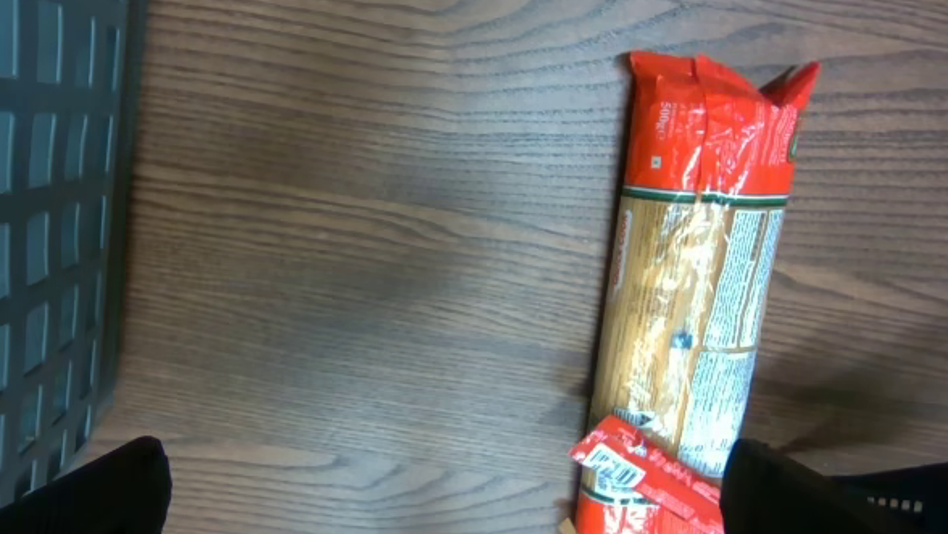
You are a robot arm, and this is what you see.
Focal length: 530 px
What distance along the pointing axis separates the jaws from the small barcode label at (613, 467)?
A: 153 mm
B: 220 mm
A
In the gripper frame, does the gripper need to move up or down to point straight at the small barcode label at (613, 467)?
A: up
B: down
B
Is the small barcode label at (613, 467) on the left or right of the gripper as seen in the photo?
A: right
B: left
A
